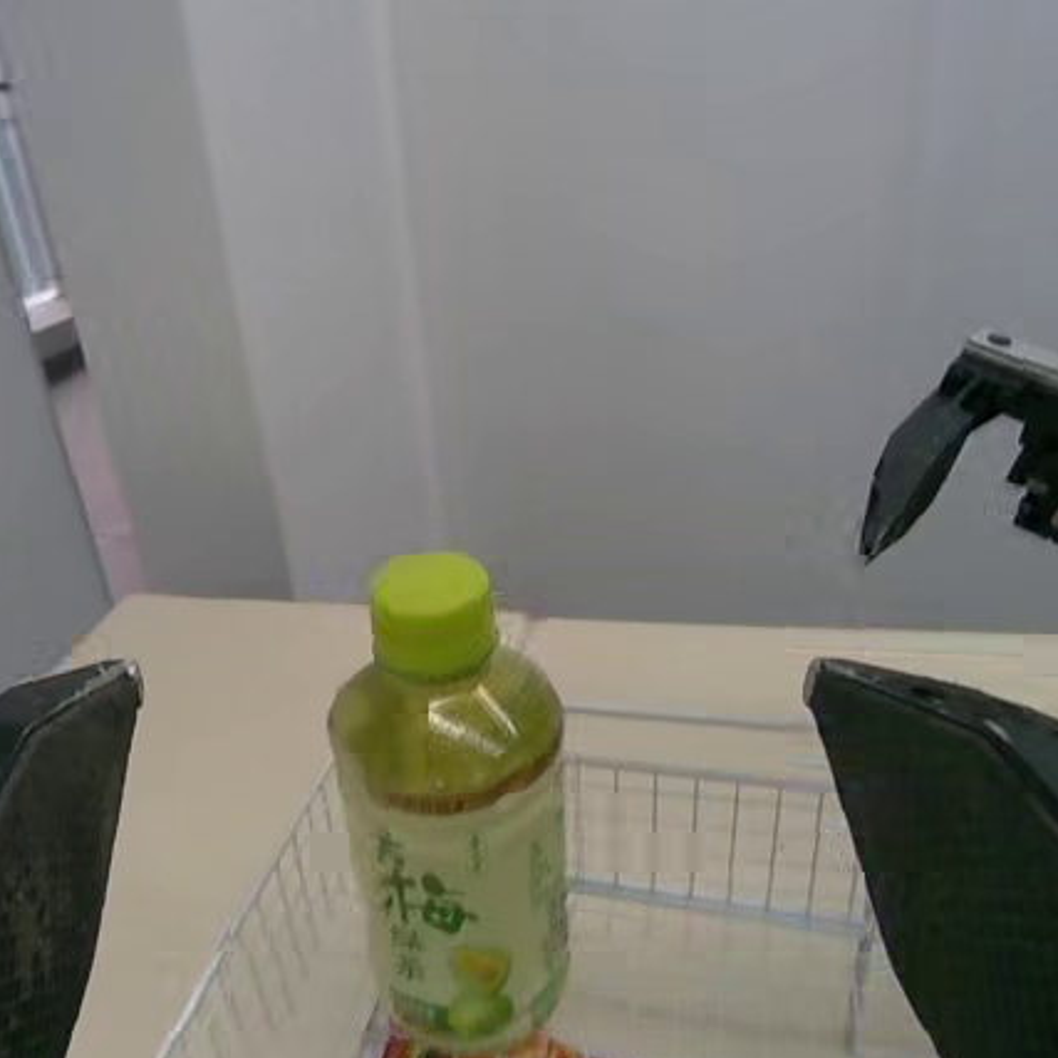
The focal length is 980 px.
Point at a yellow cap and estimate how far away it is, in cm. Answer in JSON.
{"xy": [434, 630], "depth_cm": 22.7}
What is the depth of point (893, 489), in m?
0.25
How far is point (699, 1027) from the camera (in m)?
0.43
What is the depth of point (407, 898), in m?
0.26
